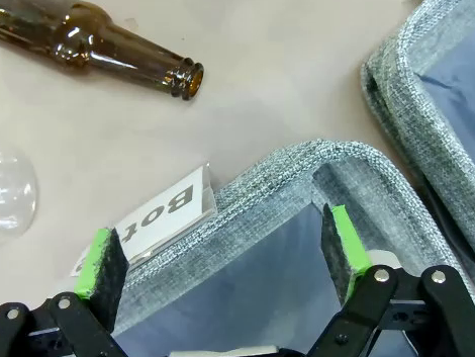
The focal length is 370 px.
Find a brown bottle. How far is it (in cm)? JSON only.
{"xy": [83, 41], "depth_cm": 22.7}
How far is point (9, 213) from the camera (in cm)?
27.2
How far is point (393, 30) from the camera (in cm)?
23.7
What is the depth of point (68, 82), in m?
0.273
